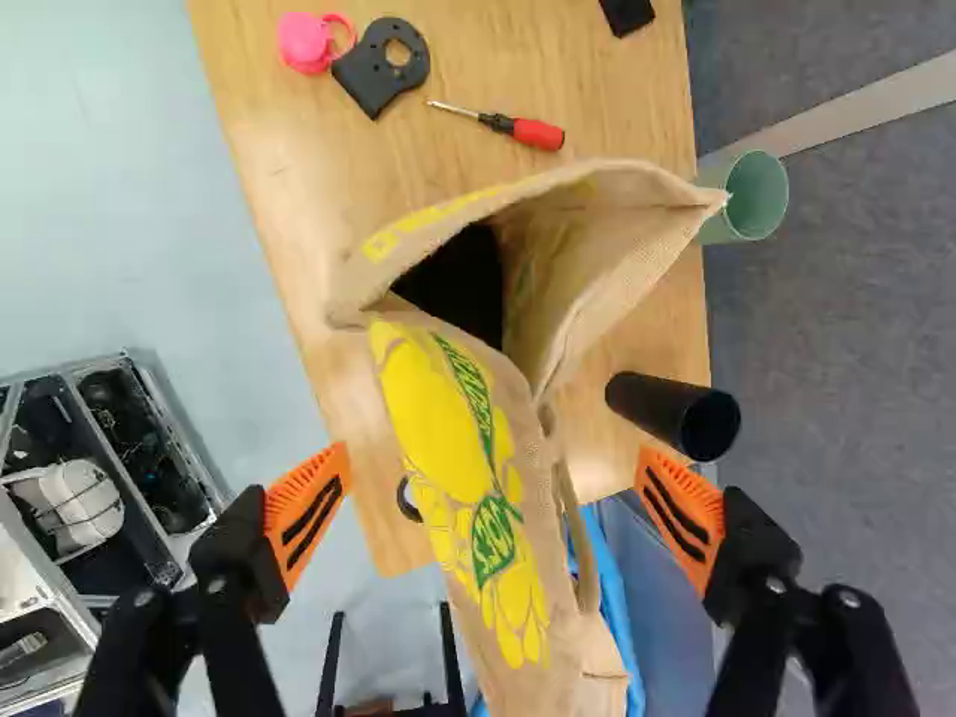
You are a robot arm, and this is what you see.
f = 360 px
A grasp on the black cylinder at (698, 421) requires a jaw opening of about 7.4 cm.
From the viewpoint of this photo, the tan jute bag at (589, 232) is 24.4 cm away.
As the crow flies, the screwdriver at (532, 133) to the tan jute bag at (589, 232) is 28.9 cm.
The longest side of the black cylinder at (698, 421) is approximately 16.6 cm.
